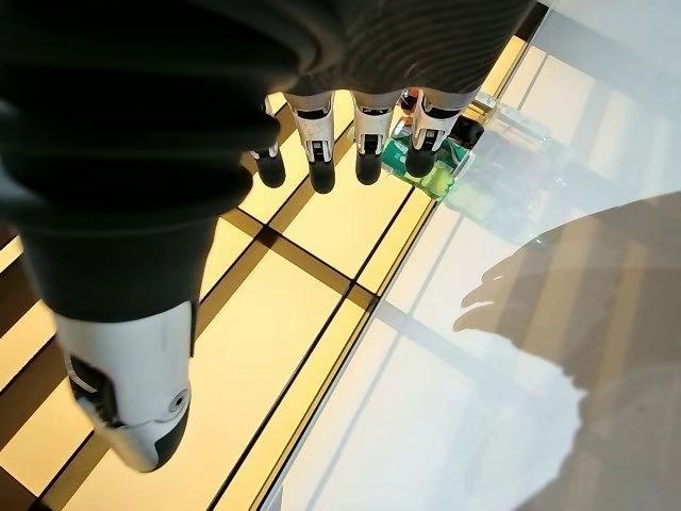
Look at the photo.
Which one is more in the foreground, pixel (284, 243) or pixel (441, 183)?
pixel (441, 183)

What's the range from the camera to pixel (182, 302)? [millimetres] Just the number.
63

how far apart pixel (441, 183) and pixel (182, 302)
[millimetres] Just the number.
560

